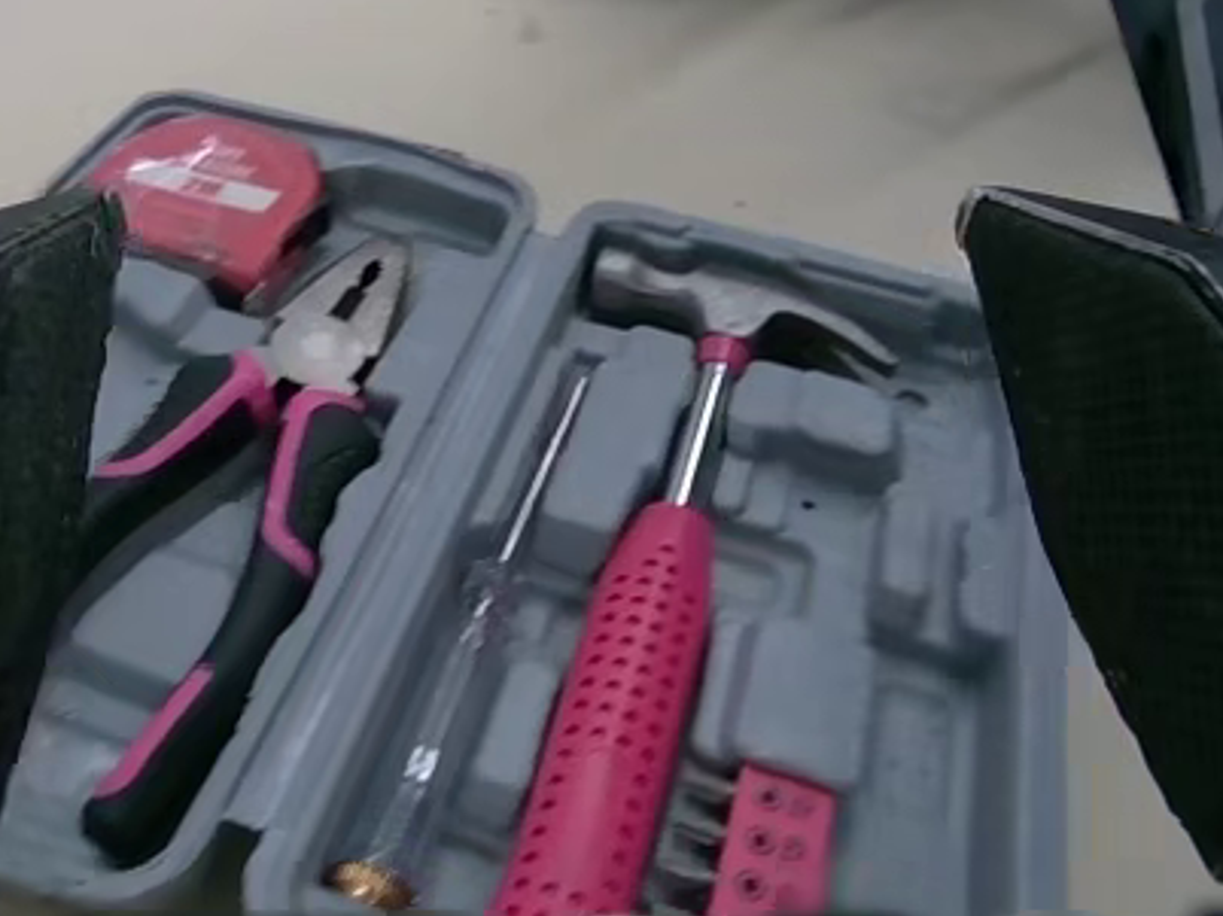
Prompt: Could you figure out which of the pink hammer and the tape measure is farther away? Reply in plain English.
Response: The tape measure is farther.

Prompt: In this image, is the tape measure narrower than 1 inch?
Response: no

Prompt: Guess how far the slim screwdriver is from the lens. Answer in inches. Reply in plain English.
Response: I'd say 8.6 inches.

